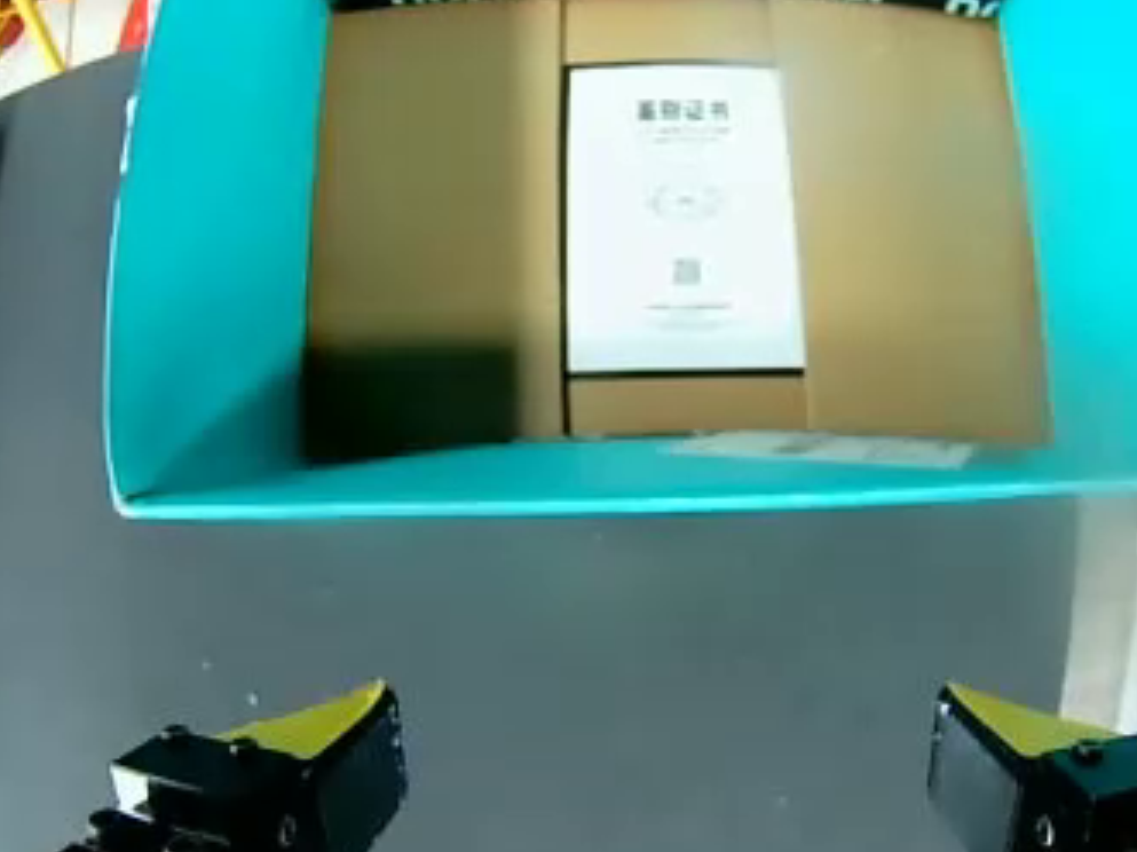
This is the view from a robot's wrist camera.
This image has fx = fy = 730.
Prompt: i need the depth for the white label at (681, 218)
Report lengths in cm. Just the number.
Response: 34.6

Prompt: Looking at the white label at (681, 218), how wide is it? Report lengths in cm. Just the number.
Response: 11.2

